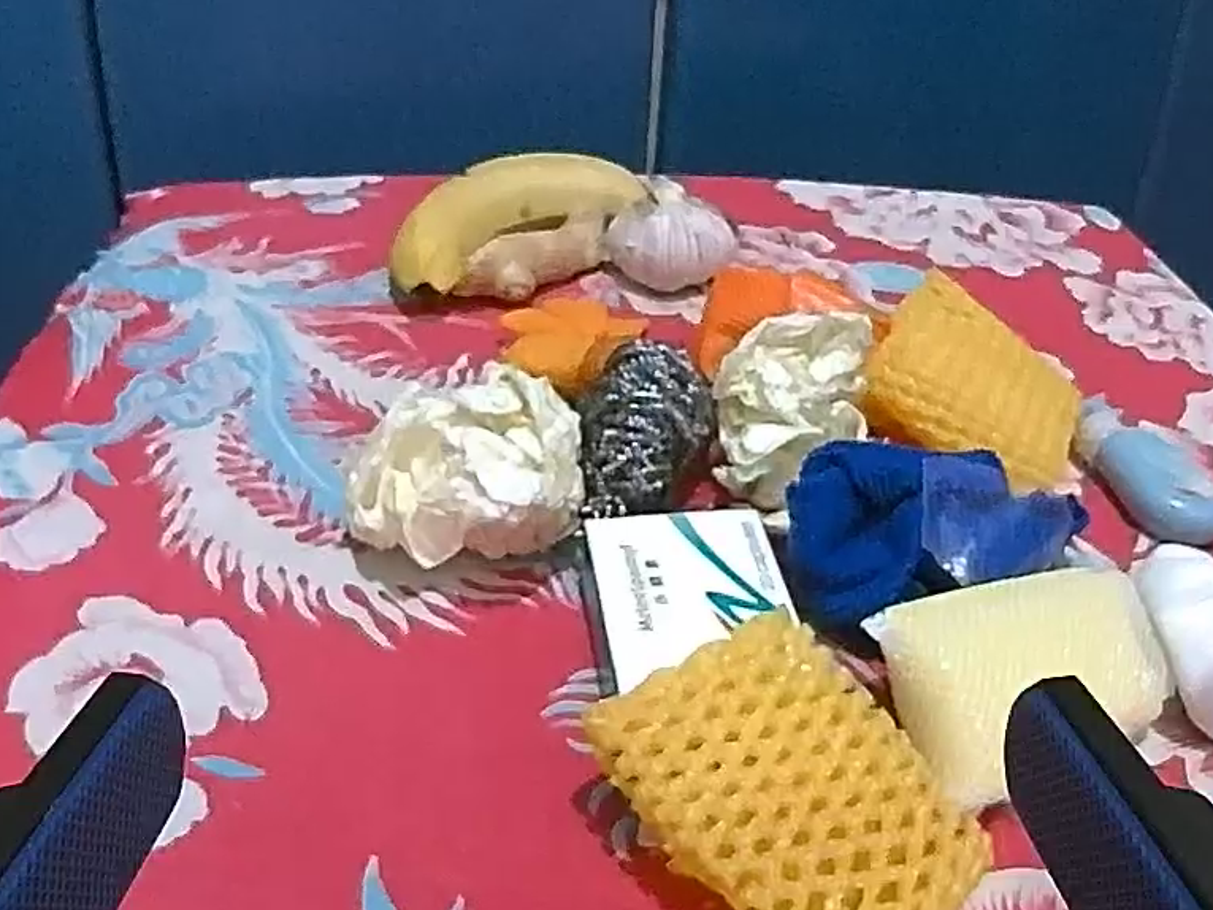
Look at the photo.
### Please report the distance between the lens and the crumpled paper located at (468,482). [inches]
10.0 inches

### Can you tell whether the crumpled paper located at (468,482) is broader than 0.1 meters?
No

